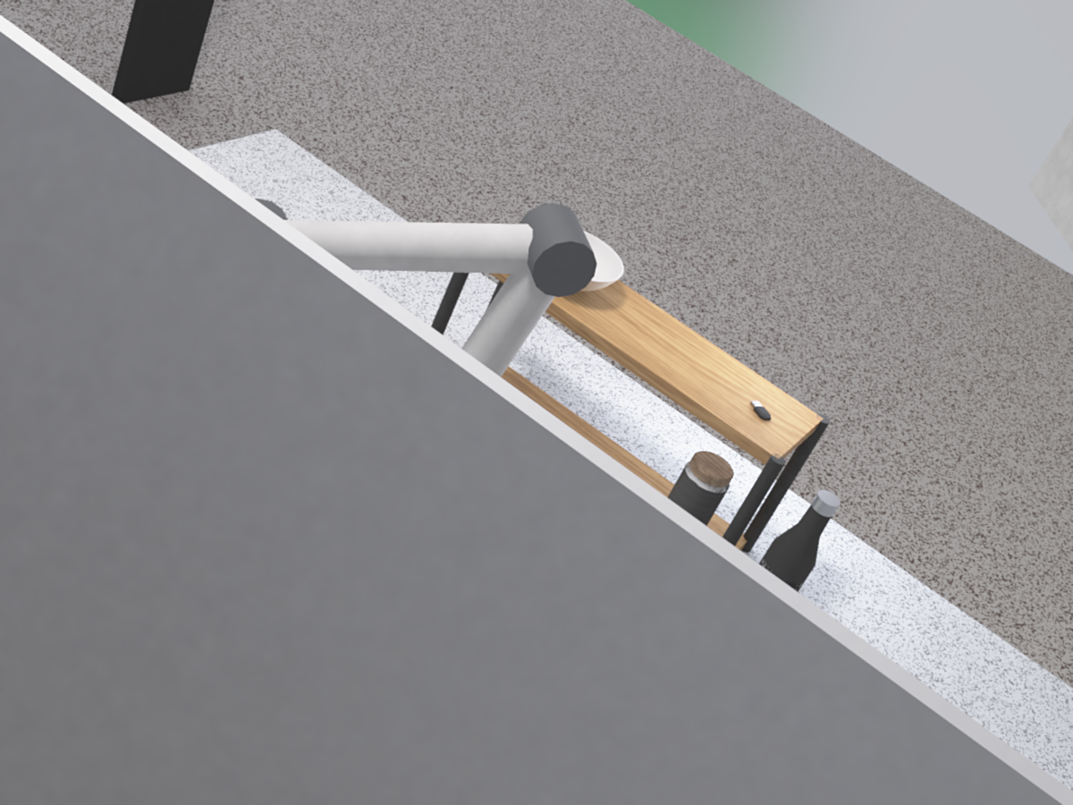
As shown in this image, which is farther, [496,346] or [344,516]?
[496,346]

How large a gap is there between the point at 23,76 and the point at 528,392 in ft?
3.373

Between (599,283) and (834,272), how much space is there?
10.433ft

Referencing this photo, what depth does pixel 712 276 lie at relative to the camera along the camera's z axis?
4.608m

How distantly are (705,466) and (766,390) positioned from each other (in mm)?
135

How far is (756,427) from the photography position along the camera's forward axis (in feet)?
6.196

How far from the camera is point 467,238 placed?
179.7 cm

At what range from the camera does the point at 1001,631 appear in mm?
3647

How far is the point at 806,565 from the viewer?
6.088 ft

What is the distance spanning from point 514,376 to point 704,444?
31.4 centimetres

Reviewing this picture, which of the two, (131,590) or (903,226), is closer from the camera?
(131,590)

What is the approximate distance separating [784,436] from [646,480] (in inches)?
10.59

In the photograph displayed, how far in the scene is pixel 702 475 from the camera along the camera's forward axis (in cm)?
193.1

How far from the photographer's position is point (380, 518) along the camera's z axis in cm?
121.4

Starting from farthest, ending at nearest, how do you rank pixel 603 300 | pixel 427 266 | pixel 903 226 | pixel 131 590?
1. pixel 903 226
2. pixel 603 300
3. pixel 427 266
4. pixel 131 590

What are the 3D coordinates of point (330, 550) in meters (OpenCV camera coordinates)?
(-0.171, 0.123, 1.255)

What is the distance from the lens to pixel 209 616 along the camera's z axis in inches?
53.51

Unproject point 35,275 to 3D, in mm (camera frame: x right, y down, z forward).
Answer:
(-445, -113, 1338)

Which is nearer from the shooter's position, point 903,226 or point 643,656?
point 643,656

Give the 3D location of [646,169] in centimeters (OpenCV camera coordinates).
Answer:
(37.2, -78.4, 507.9)

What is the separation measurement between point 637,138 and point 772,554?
357.5 centimetres

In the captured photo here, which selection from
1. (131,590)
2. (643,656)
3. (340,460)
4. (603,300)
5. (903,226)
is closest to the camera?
(643,656)

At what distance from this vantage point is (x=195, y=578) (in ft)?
4.439
